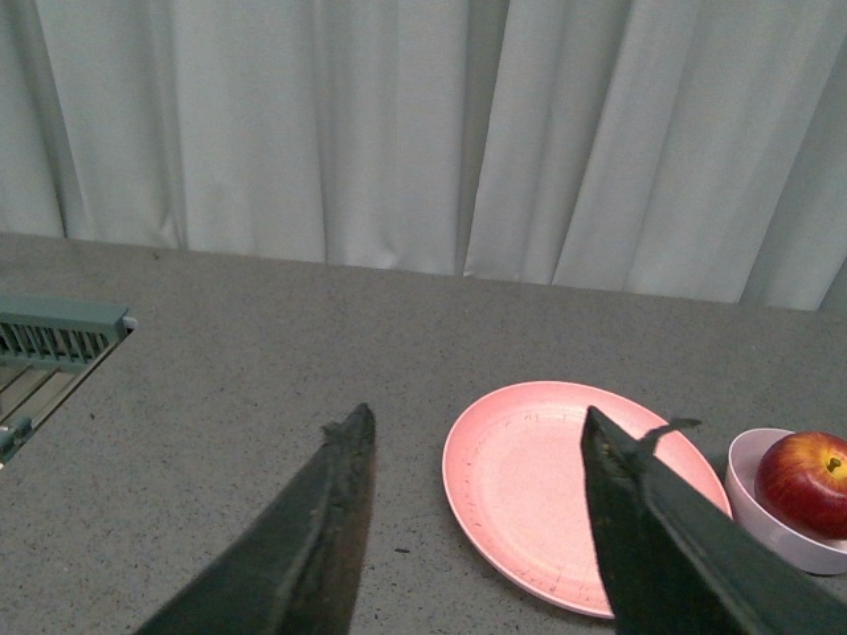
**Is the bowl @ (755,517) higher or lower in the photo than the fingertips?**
Lower.

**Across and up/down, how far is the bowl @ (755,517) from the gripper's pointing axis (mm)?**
245 millimeters to the right / 262 millimeters down.

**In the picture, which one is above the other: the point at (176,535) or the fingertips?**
The fingertips.

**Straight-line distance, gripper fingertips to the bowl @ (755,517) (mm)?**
Approximately 408 millimeters.

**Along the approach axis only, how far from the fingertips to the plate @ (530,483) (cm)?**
Approximately 23.9 centimeters.

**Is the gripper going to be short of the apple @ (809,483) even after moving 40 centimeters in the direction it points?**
No.

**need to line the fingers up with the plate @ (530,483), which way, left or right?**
Right.

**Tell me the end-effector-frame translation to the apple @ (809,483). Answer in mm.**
280 millimeters to the right / 232 millimeters down / 201 millimeters forward.

